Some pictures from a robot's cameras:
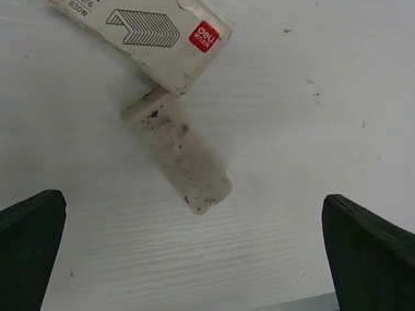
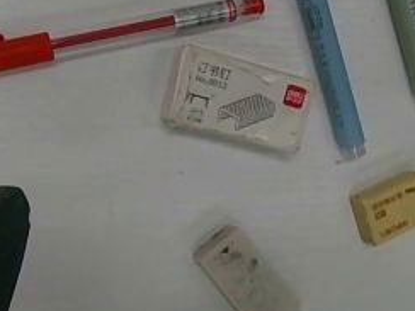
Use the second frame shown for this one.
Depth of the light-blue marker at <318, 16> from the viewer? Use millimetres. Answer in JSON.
{"value_mm": 271}
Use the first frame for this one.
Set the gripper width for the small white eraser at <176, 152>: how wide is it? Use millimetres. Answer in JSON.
{"value_mm": 20}
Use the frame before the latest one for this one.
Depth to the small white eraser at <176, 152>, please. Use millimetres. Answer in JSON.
{"value_mm": 163}
